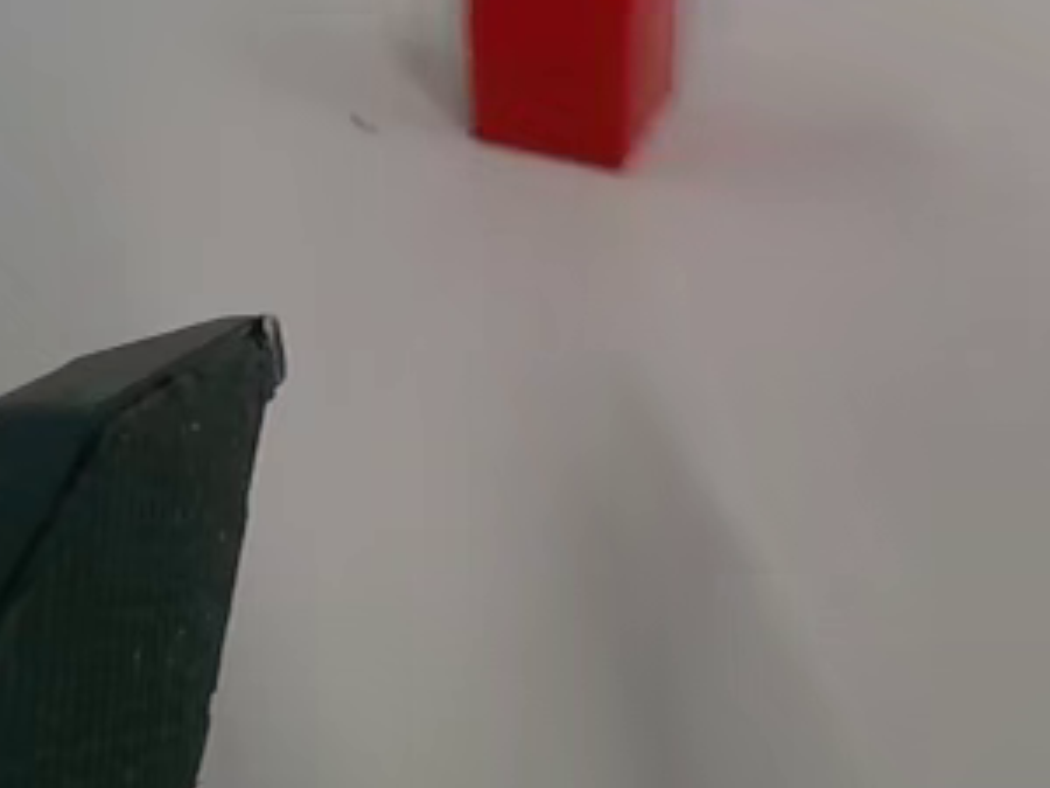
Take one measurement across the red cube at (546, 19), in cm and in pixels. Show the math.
Real size ≈ 3.7 cm
Edge pixels: (470, 15), (672, 28)
Apparent size = √((672 − 470)² + (28 − 15)²) = 202 px
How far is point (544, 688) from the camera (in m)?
0.161
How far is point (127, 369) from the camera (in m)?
0.084
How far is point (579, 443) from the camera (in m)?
0.195
